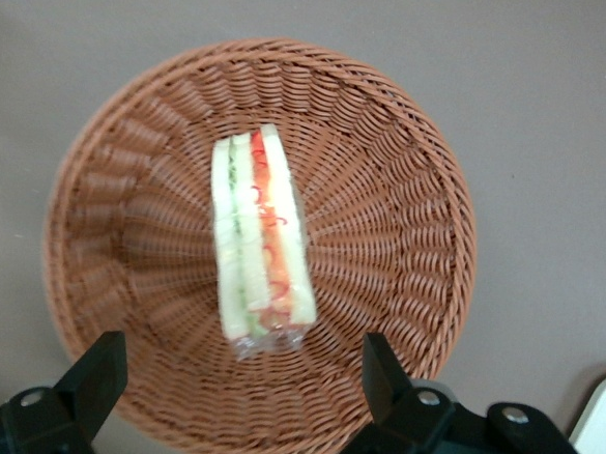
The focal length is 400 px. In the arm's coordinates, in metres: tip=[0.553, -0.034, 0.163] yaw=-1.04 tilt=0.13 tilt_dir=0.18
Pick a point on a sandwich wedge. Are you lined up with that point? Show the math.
Sandwich wedge: at (259, 243)
Going straight down, the gripper lands at: (249, 315)
Offset right in the image ≈ 0.006 m
Offset up in the image ≈ 0.032 m
Image right, in the arm's axes = (cos(yaw), sin(yaw)) = (cos(-1.04), sin(-1.04)) = (0.506, -0.862)
Image up, in the arm's axes = (-sin(yaw), cos(yaw)) = (0.862, 0.506)
Move = offset right · image right + offset up · image up = 0.006 · (0.506, -0.862) + 0.032 · (0.862, 0.506) = (0.031, 0.011) m
Target = tip + move = (0.553, -0.034) + (0.031, 0.011) = (0.584, -0.023) m
Length of the move = √(0.031² + 0.011²) = 0.033 m
Lined up (within 0.02 m)? 0.033 ≥ 0.02, so no
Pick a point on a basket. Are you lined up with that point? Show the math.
Basket: at (409, 216)
Going straight down, the gripper lands at: (249, 315)
Offset right in the image ≈ 0.120 m
Offset up in the image ≈ 0.041 m
Image right, in the arm's axes = (cos(yaw), sin(yaw)) = (cos(-1.04), sin(-1.04)) = (0.506, -0.862)
Image up, in the arm's axes = (-sin(yaw), cos(yaw)) = (0.862, 0.506)
Move = offset right · image right + offset up · image up = 0.120 · (0.506, -0.862) + 0.041 · (0.862, 0.506) = (0.096, -0.083) m
Target = tip + move = (0.553, -0.034) + (0.096, -0.083) = (0.649, -0.117) m
Length of the move = √(0.096² + (-0.083)²) = 0.127 m
Lined up (within 0.02 m)? 0.127 ≥ 0.02, so no
